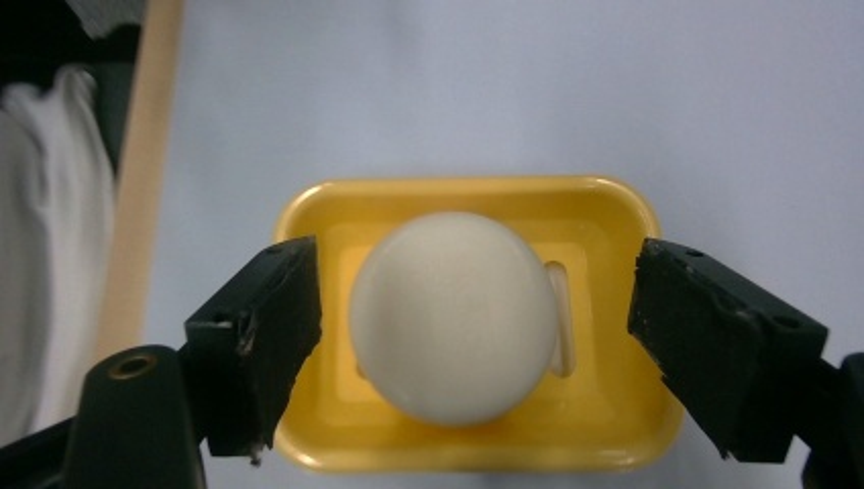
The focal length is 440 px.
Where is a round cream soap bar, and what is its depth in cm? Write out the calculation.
Position in the image: (455, 312)
Opposite edges: (454, 212), (454, 424)
Size in the image = 424 - 212 = 212 px
Actual size ≈ 6.2 cm
Distance from the camera = focal length × actual size / size in the image = 440 × 6.2 / 212 = 12.9 cm
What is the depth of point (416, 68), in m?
0.20
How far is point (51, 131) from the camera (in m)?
0.25
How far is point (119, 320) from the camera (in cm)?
19.6
